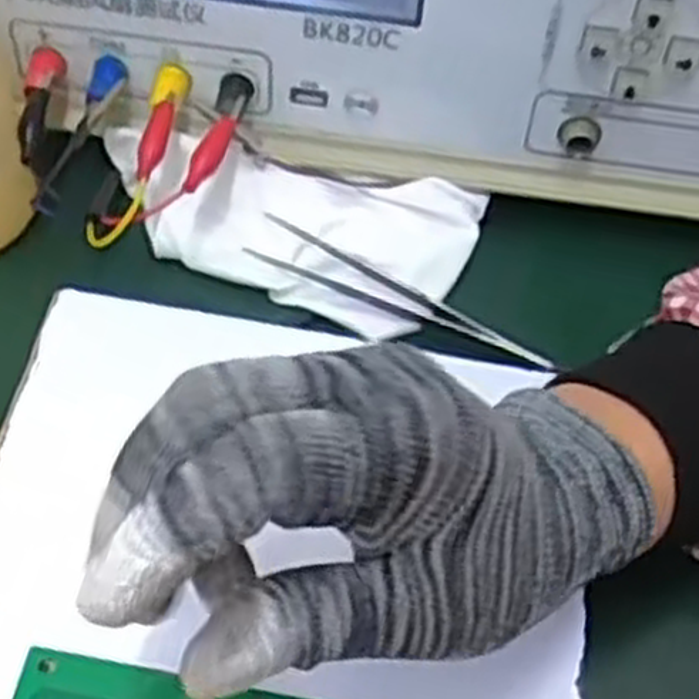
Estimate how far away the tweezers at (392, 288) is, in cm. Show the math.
Opposite edges: (266, 220), (556, 366)
Actual size parallel to the image plane ~ 12.1 cm
Apparent size = sqrt((556 - 266)**2 + (366 - 220)**2) = 325 px
Focal length ~ 1110 px
Distance = focal length * actual size / apparent size = 1110 * 12.1 / 325 = 41.3 cm
